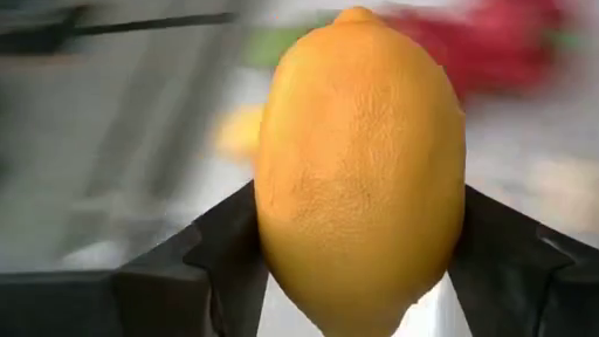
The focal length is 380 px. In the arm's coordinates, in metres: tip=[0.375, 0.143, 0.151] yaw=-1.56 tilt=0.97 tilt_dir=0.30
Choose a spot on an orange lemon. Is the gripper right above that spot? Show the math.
Orange lemon: pixel (362, 173)
Spot straight below the gripper: (354, 196)
Gap right in the image ≈ 0.013 m
Gap up in the image ≈ -0.010 m (measured parallel to the ground, though from here the point appears above the landing spot)
Image right, in the arm's axes = (cos(yaw), sin(yaw)) = (cos(-1.56), sin(-1.56)) = (0.011, -1.000)
Image up, in the arm's axes = (-sin(yaw), cos(yaw)) = (1.000, 0.011)
Move = gap right · image right + gap up · image up = 0.013 · (0.011, -1.000) + (-0.010) · (1.000, 0.011) = (-0.010, -0.013) m
Target = tip + move = (0.375, 0.143) + (-0.010, -0.013) = (0.365, 0.130) m
Distance to move = √((-0.010)² + (-0.013)²) = 0.016 m
Lined up (within 0.02 m)? 0.016 < 0.02, so yes
